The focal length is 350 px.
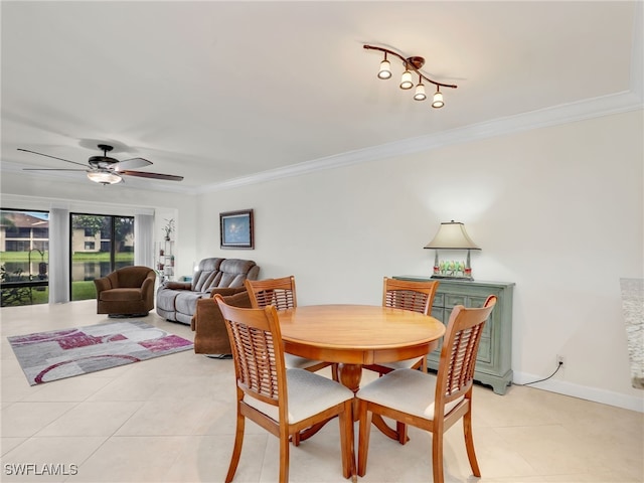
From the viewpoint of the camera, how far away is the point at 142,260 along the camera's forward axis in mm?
7945

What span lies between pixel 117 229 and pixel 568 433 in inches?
341

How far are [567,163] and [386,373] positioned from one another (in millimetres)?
2359

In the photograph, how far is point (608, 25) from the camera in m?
1.87

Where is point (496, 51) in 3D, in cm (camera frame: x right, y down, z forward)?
(107, -116, 212)

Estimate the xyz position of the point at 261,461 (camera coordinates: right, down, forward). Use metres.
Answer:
(-0.35, 1.25, 1.97)

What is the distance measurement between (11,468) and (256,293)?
164cm

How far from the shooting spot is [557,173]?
297 centimetres

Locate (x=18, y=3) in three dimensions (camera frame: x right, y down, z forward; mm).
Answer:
(-1495, -1172, 1707)

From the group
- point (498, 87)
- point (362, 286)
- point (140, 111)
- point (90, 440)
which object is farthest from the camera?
point (362, 286)

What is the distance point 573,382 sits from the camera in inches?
112

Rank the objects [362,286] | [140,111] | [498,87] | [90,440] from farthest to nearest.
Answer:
1. [362,286]
2. [140,111]
3. [498,87]
4. [90,440]

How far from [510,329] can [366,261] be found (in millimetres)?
1704

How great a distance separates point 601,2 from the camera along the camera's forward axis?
1693 millimetres

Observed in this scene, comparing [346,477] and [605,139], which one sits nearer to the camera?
[346,477]

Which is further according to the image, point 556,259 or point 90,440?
point 556,259

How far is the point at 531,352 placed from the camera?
3.05 meters

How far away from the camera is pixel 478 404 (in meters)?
2.70

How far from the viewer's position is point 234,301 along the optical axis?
3592 mm

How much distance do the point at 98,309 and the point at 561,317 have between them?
633cm

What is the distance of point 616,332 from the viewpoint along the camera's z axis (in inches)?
107

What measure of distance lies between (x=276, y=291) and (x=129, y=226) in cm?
681
